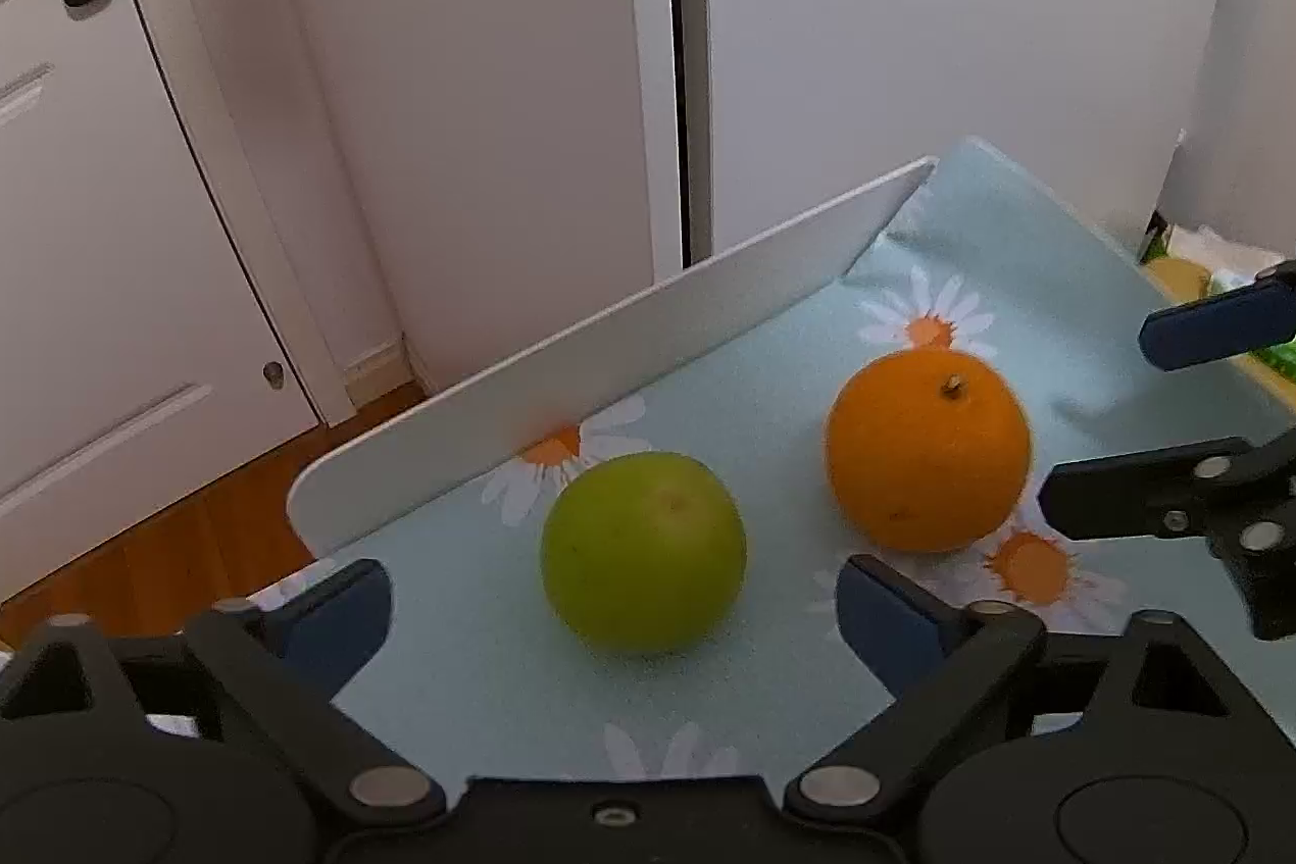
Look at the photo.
I'd like to know the width of the green apple near <645, 537>. Report lengths in inches. Format: JSON

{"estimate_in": 1.9}

Please report the distance between the lens and the green apple near <645, 537>. Report lengths in inches. Format: JSON

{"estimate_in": 6.7}

